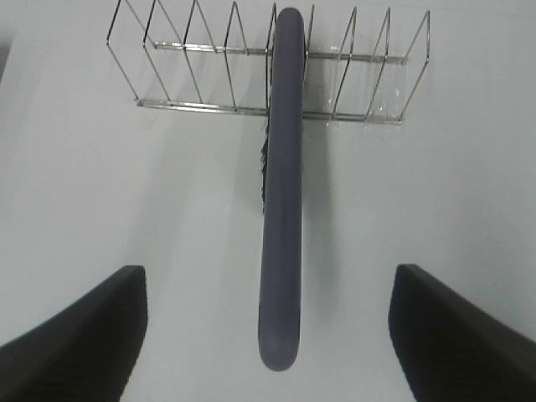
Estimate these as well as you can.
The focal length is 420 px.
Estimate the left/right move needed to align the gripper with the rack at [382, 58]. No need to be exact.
6 in to the right
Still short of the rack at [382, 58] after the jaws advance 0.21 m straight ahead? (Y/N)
Y
